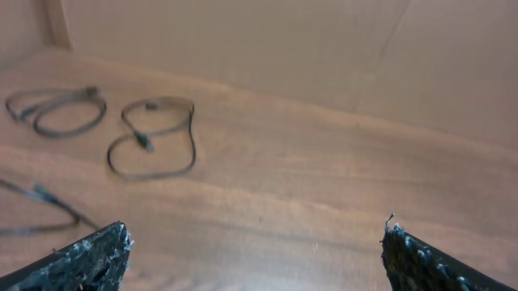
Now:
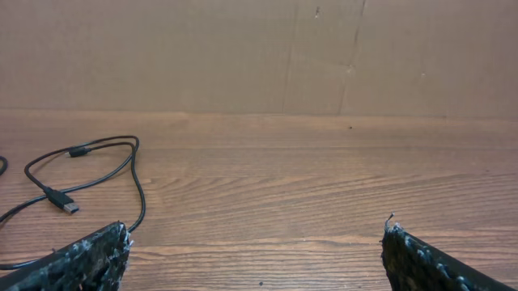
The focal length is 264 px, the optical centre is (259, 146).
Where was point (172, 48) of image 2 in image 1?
[229, 32]
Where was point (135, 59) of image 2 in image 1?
[198, 36]
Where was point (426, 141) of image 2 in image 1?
[415, 152]
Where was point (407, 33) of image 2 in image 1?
[429, 57]
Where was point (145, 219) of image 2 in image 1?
[194, 166]
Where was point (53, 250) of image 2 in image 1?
[142, 172]
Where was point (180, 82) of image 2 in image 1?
[229, 60]
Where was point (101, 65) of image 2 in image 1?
[171, 36]
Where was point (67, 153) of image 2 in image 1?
[144, 105]
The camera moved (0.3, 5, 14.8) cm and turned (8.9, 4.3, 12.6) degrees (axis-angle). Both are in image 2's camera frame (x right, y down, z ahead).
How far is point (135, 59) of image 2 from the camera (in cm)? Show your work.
Match in image 1: (198, 36)
Lens distortion: small
Without the rotation = (198, 36) rotated by (-8.9, -4.3, -12.6) degrees = (162, 97)
Disparity in y = 97 - 59 = 38 px
Pixels from centre = 97 - 146 = -49 px
Depth = (focal length · move down - pixels from centre · move ahead) / disparity = (264 · 5 - (-49) · 14.8) / 38 = (1320 - (-725.2)) / 38 = 2045.2 / 38 = 53.8 cm
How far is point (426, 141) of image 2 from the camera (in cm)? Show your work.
Match in image 1: (415, 152)
Lens distortion: small
Without the rotation = (415, 152) rotated by (-8.9, -4.3, -12.6) degrees = (392, 161)
Disparity in x = 392 - 426 = -34 px
Pixels from centre = 392 - 259 = 133 px
Depth = (focal length · move right - pixels from centre · move ahead) / disparity = (264 · 0.3 - 133 · 14.8) / (-34) = (79.2 - 1968.4) / (-34) = -1889.2 / (-34) = 55.6 cm
